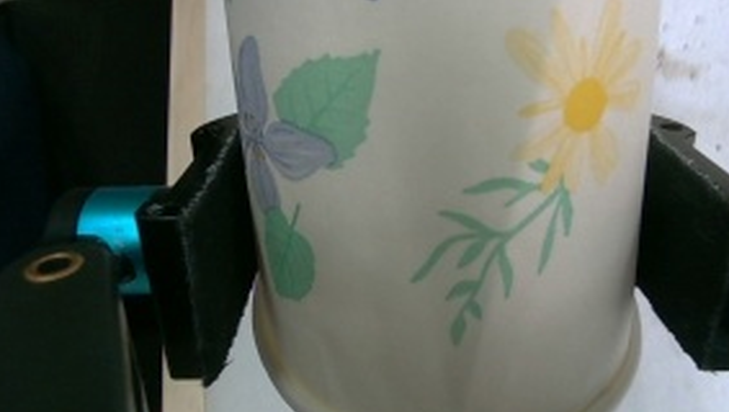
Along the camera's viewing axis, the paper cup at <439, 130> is 7 cm out.
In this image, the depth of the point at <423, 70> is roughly 7 cm.
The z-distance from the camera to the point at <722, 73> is 21 cm.
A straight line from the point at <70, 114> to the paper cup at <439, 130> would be 30 cm long.
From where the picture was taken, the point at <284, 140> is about 8 cm away.
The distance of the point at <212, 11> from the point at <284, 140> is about 16 cm.
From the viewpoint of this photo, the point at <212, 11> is 22 cm away.
